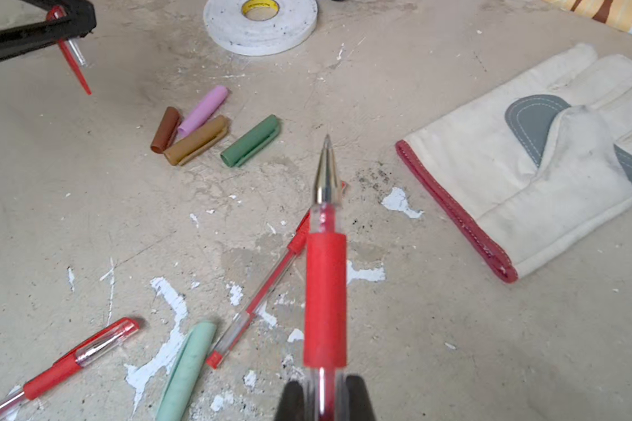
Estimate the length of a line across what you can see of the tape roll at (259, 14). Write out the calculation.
True size ≈ 11.9 cm
Edges: (203, 15), (316, 15)
Size in the image = 316 − 203 = 113 px
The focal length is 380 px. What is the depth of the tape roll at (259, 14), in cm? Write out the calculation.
Distance from the camera = focal length × true size / size in the image = 380 × 11.9 / 113 = 40.0 cm
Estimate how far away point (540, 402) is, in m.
0.219
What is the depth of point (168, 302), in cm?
25.1
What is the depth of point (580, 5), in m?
0.450
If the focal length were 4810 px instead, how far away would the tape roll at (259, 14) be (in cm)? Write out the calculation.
Distance from the camera = focal length × true size / size in the image = 4810 × 11.9 / 113 = 506.5 cm
